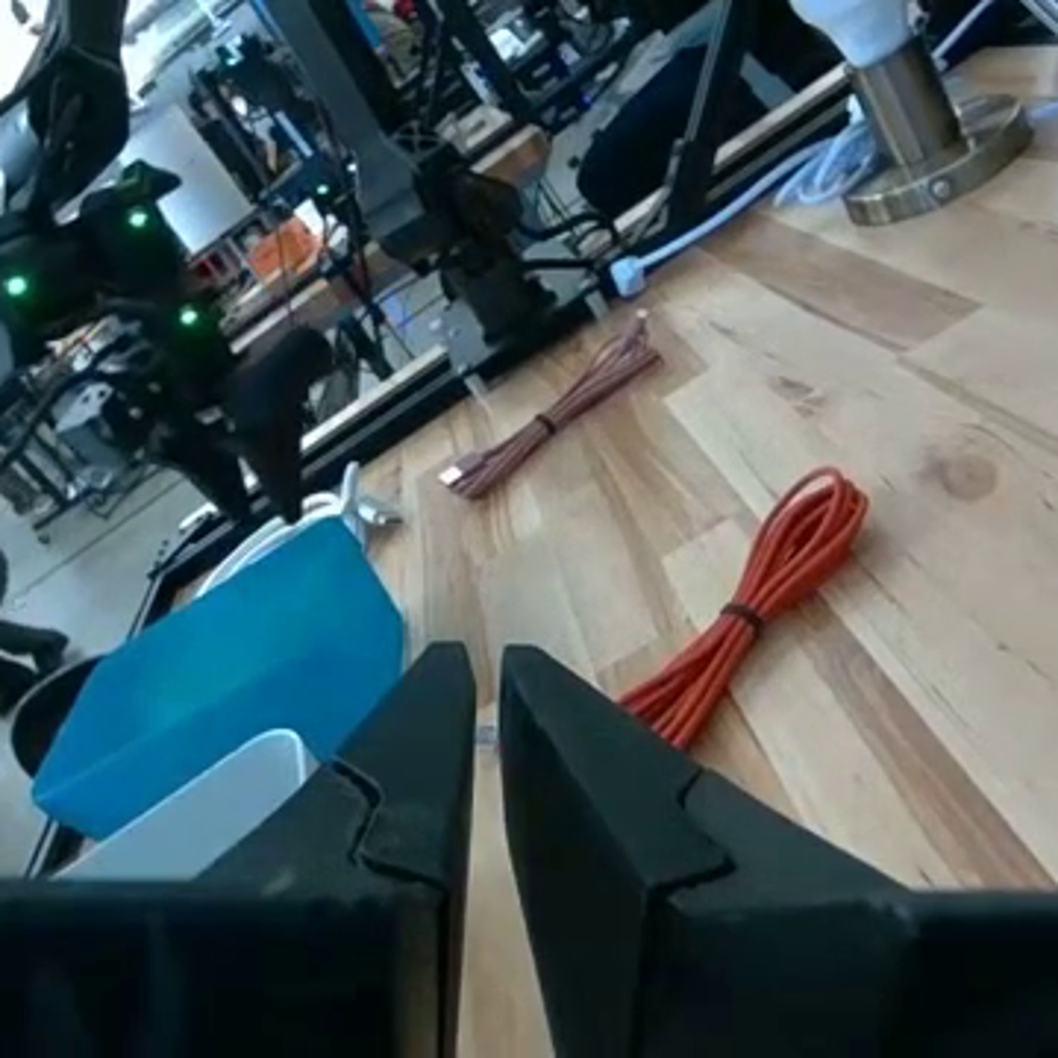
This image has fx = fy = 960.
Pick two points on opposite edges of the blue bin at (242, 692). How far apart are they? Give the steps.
Physical size ≈ 19.9 cm
Edge pixels: (47, 813), (390, 597)
Apparent size = √((390 - 47)² + (813 - 597)²) = 405 px
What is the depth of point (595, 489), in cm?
51.4
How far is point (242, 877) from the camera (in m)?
0.058
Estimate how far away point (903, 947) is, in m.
0.035
